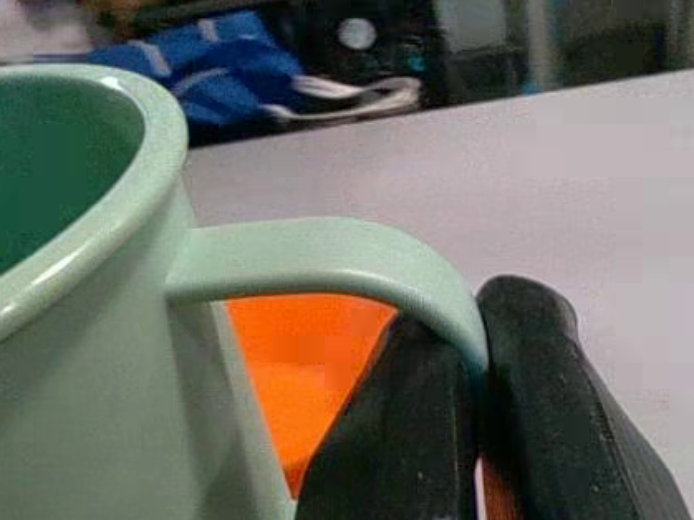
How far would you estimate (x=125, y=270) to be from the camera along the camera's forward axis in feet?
0.251

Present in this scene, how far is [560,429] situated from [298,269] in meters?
0.034

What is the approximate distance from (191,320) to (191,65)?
78.3cm

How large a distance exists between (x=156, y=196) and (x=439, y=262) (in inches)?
1.36

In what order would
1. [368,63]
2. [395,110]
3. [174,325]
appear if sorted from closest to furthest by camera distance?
[174,325] → [395,110] → [368,63]

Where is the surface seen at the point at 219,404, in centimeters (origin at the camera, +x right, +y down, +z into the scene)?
(-1.8, 2.1, 10.0)

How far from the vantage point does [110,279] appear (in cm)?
7.4

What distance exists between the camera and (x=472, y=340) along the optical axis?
78 millimetres

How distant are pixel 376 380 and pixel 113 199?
35 millimetres

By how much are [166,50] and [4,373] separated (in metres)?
0.810

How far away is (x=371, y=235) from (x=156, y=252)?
26 mm

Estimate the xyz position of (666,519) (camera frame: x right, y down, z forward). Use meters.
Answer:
(0.029, 0.024, 0.059)

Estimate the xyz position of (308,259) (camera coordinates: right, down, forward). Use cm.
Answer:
(-0.4, 0.0, 8.1)

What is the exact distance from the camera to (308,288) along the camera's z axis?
0.262ft

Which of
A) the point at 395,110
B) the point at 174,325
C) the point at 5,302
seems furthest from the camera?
the point at 395,110

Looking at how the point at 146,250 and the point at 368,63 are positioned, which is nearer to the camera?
the point at 146,250

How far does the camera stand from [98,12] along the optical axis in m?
1.136

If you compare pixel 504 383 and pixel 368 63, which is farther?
pixel 368 63

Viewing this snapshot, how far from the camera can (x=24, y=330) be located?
6.7 centimetres

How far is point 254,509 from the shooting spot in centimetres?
11.4

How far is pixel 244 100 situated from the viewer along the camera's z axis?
0.832 meters

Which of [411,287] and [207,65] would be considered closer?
[411,287]

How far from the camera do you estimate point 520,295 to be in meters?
0.086
